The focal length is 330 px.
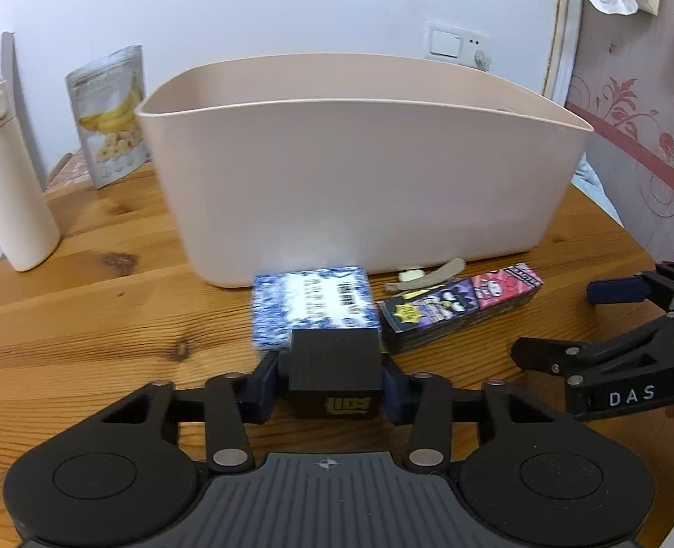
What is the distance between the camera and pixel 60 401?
13.4cm

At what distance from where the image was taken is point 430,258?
20.8cm

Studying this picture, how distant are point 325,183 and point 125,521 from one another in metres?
0.145

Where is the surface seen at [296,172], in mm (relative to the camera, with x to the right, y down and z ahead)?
(-18, -45, 143)

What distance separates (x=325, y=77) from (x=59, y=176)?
418mm

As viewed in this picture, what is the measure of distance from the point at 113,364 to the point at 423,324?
0.178 meters

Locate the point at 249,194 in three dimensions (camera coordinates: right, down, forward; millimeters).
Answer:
(-40, -37, 148)

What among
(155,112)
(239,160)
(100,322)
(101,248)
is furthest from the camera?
(101,248)

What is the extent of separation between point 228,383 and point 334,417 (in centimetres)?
5.8

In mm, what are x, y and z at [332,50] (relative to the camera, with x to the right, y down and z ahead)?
(-6, -408, 508)

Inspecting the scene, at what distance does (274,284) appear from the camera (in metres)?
0.181

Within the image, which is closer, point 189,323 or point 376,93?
point 189,323

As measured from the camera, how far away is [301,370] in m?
0.127

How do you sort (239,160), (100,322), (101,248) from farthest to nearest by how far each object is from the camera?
(101,248) → (100,322) → (239,160)

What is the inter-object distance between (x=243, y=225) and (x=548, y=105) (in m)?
0.262

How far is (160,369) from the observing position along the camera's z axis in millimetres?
160

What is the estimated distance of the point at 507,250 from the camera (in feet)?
0.747

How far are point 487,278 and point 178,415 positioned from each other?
178 millimetres

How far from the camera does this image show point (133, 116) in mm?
316

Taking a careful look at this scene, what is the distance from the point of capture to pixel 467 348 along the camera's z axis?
18.0cm

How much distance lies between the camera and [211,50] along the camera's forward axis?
44.2 cm

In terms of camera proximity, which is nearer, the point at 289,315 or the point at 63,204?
the point at 289,315

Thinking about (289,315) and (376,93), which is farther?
(376,93)
